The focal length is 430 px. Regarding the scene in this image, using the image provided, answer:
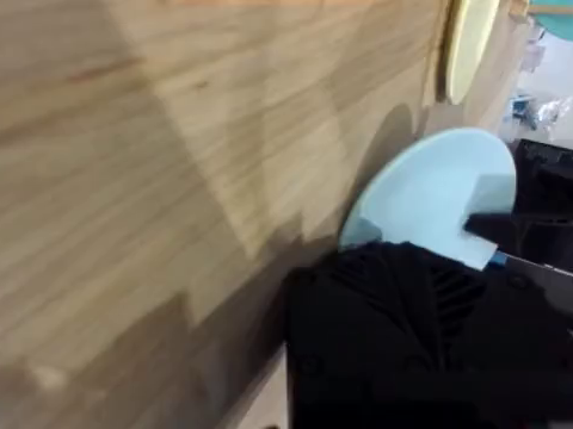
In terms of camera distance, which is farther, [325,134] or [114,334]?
[325,134]

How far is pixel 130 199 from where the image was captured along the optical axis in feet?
0.26

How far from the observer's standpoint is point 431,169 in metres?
0.20

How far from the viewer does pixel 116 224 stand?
0.253 feet

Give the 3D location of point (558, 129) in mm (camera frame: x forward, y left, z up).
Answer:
(2234, -1373, 431)

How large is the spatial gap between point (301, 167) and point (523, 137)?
2.49 m

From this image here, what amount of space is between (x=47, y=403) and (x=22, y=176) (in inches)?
1.66

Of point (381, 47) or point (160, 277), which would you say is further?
point (381, 47)

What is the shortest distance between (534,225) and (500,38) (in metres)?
0.32

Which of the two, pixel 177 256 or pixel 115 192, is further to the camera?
pixel 177 256

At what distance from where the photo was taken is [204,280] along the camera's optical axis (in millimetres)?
108

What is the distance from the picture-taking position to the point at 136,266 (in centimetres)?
8.5

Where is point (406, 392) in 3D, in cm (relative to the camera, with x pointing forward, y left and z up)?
(10.1, -2.8, -4.1)

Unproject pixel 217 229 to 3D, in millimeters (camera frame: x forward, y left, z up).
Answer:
(106, 17, -4)

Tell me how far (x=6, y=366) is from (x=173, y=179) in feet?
0.14

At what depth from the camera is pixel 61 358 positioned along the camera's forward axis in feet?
0.25

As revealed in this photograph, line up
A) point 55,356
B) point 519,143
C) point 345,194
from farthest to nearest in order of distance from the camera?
point 519,143
point 345,194
point 55,356

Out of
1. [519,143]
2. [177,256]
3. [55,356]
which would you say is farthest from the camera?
[519,143]

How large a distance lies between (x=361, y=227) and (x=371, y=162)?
29 mm

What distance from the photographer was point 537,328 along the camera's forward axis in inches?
5.49

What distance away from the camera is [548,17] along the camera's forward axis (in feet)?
1.52

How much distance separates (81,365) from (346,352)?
0.257 feet

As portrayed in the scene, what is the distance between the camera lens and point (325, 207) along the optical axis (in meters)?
0.17
